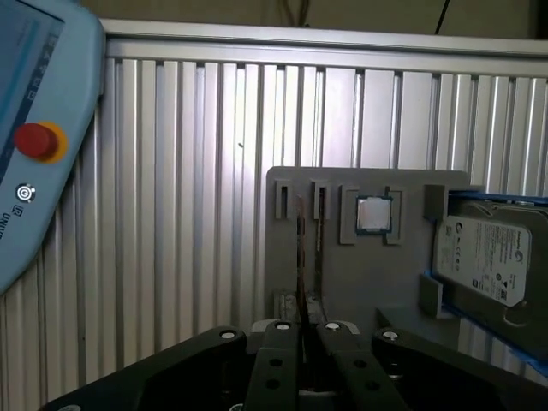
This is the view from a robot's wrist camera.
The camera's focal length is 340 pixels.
**Question:** Give me the range from the camera to the point at (314, 161). Use cm. Just the number.
**Answer:** 34.2

**Question:** please estimate depth for the point at (281, 253)
Use cm. Just the number.
**Answer:** 34.2

**Question:** Say whether the point at (230, 209) sits closer to the lens than the point at (507, 337) does.
**Answer:** no

